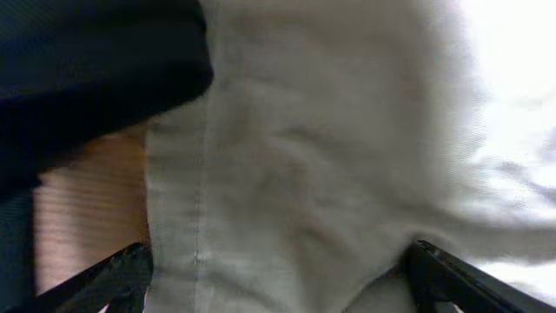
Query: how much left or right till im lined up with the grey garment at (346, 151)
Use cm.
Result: right by 2.4
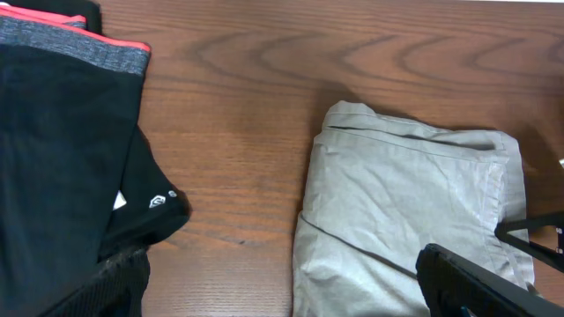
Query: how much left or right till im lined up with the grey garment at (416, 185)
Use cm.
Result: right by 16.6
